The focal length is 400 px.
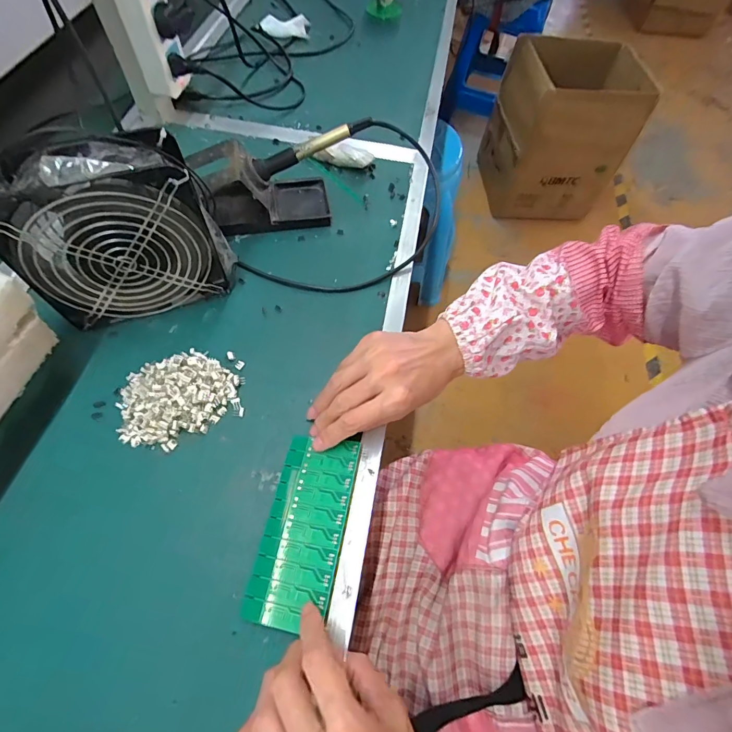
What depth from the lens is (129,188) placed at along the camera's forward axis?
0.964 feet

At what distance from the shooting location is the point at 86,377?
368 millimetres

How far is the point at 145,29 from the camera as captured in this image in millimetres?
452

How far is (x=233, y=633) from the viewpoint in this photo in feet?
0.933

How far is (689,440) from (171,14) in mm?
643

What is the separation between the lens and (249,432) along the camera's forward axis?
1.154 feet

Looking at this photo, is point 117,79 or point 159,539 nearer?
point 159,539

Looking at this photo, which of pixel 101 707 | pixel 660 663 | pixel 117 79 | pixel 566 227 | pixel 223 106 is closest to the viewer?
pixel 660 663

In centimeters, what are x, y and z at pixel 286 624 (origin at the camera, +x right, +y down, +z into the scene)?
(-5.5, 17.9, 27.4)

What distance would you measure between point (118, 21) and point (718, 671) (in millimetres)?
743

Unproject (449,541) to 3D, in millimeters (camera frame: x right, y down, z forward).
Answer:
(92, 195, 438)

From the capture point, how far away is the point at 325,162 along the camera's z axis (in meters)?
0.526

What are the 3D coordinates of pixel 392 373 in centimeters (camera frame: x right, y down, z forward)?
(2.1, 0.5, 30.9)

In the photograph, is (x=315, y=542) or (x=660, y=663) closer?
(x=660, y=663)

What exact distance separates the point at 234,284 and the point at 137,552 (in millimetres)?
260

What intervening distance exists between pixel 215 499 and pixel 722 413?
35.1 centimetres

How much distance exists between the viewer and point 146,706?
261 mm

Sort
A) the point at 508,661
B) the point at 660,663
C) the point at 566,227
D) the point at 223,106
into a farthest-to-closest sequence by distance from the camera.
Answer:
the point at 566,227 > the point at 223,106 > the point at 508,661 > the point at 660,663

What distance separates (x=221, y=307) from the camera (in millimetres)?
410

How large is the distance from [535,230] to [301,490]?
172.3 cm

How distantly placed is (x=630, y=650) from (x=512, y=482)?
0.234 m

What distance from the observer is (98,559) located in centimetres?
29.9

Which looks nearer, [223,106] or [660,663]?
[660,663]
